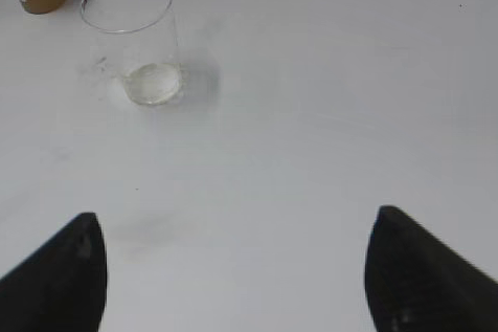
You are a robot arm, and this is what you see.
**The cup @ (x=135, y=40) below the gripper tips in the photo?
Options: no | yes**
no

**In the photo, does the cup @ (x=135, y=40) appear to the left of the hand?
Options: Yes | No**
Yes

